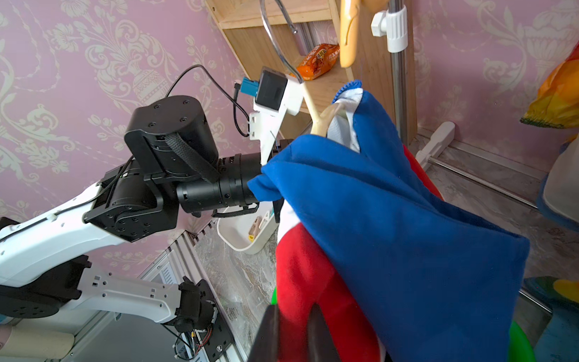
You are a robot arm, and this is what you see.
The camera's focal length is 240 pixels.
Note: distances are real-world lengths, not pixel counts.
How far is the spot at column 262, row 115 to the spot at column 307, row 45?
around 67.9 centimetres

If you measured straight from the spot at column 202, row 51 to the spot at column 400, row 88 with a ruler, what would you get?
around 52.0 centimetres

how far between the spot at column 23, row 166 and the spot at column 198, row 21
around 50.8 centimetres

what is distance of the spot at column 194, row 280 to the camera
around 72.7 centimetres

